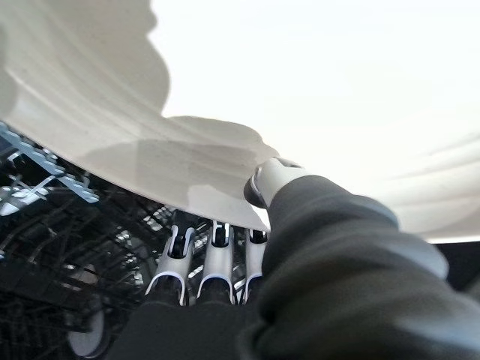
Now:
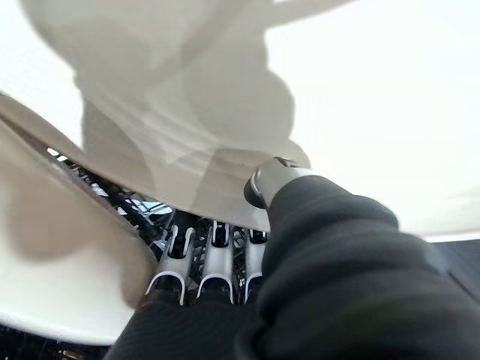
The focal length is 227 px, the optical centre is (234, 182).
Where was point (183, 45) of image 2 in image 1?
out of view
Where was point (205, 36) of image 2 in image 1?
out of view
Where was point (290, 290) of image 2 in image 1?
on the gripper
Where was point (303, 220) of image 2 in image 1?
on the gripper
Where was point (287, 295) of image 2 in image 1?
on the gripper
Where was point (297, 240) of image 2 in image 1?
on the gripper
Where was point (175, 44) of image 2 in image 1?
out of view
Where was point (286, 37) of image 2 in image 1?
out of view
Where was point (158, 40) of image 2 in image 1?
out of view
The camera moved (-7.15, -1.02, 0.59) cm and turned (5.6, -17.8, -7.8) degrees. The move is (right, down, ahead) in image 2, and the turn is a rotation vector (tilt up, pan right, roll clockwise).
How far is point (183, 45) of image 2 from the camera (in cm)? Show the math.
Same point in image 1: out of view, so can't triangulate
Depth by eye ≈ 9.3 cm
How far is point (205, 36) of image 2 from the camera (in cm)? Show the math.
Same point in image 1: out of view, so can't triangulate
Depth by eye ≈ 9.1 cm
